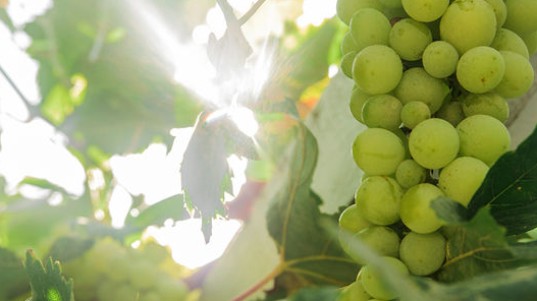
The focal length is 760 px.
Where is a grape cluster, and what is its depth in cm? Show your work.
Location: (131, 281)
Edge pixels: (66, 262), (195, 298)
Size in the image = √((195 - 66)² + (298 - 262)²) = 134 px
Actual size ≈ 11.5 cm
Distance = focal length · actual size / size in the image = 760 · 11.5 / 134 = 65.2 cm
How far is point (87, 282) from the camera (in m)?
0.648
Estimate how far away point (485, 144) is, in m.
0.354
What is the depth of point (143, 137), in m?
0.706
